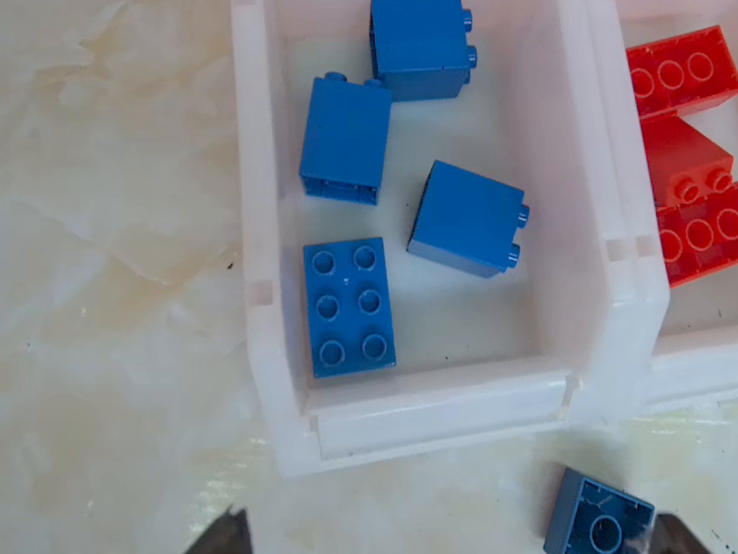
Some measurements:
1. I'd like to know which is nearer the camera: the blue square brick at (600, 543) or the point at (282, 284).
The point at (282, 284)
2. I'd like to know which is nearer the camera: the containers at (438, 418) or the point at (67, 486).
The containers at (438, 418)
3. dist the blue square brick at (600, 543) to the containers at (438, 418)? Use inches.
3.3 inches
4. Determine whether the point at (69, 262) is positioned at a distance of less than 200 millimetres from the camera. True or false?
False
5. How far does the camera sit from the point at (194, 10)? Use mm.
267 millimetres
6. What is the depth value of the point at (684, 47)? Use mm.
246 millimetres
